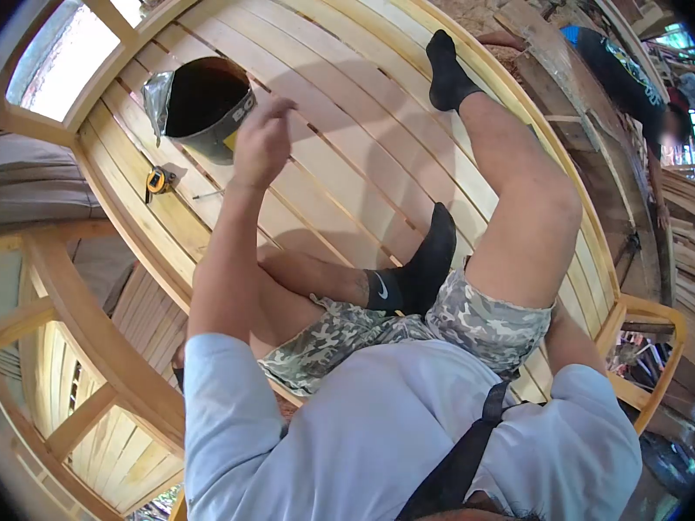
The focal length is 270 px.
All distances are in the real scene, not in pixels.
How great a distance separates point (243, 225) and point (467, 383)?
0.360 meters

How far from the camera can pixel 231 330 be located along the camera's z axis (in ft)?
1.023

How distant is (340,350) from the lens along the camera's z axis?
43.4 centimetres

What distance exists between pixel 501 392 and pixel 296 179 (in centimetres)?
51.5

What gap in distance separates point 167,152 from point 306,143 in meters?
0.339

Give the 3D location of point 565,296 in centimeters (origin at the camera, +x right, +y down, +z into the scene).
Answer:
(69.9, 11.3, 63.9)

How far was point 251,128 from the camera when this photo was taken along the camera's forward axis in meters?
0.302

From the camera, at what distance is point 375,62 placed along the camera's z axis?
1.699 feet

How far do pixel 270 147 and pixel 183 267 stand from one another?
379 mm

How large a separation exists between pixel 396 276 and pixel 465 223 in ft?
0.718

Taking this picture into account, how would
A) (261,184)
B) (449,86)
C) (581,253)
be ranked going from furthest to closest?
1. (581,253)
2. (449,86)
3. (261,184)

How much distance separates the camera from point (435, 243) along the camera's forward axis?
0.526 metres

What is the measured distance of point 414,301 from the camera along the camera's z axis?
50.9 cm

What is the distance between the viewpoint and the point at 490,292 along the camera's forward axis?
0.331m

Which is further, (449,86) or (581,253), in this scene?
(581,253)

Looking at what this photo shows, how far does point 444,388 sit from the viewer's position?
0.280 meters

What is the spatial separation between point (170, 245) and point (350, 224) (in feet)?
1.356

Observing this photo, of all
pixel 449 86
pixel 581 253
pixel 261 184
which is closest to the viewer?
pixel 261 184

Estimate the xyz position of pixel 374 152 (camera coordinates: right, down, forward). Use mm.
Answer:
(57, -232, 541)

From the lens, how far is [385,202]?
557mm

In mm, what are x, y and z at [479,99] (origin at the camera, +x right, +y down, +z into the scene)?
(245, -302, 387)
